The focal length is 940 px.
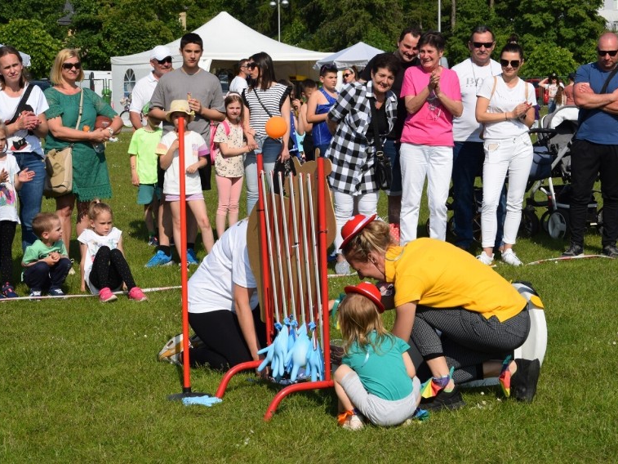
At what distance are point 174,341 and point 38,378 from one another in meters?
0.88

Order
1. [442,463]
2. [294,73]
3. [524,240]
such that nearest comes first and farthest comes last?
[442,463] → [524,240] → [294,73]

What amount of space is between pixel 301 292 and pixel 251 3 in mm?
73078

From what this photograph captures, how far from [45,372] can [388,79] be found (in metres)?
4.12

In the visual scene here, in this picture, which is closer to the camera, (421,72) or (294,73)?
(421,72)

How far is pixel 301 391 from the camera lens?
18.0ft

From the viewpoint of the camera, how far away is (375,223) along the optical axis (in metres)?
5.02

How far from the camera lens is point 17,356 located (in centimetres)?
640

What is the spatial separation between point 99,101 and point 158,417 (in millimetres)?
4805

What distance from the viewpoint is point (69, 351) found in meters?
6.49

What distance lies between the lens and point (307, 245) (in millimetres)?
5040

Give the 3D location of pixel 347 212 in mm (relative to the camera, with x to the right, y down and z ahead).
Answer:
(362, -181, 8823)

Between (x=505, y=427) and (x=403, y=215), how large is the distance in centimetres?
419

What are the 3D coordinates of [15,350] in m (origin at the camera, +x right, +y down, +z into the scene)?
(-2.04, 0.83, 6.55)

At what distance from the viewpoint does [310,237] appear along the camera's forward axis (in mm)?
5083

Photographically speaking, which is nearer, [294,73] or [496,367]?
[496,367]

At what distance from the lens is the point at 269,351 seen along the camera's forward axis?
5.20 metres

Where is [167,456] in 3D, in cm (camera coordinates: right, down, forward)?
(-69, 110, 460)

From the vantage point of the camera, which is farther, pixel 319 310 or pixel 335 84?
pixel 335 84

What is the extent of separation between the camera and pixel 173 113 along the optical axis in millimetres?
5533

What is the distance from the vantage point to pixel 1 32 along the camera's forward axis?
4455 centimetres

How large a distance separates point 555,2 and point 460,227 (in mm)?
57278

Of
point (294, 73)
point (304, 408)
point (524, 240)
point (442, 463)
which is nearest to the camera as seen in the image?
point (442, 463)
